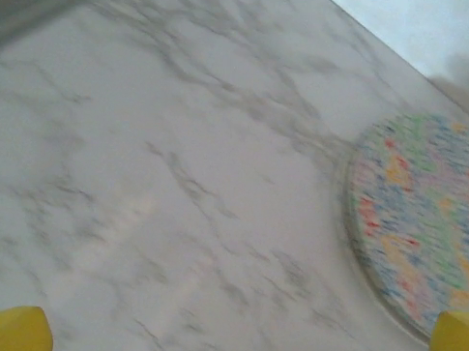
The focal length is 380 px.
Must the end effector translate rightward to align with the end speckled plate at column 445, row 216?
yes
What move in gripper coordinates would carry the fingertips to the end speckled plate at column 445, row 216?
0.203 m to the right, 0.116 m down, 0.261 m forward
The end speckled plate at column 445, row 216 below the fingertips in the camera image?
no
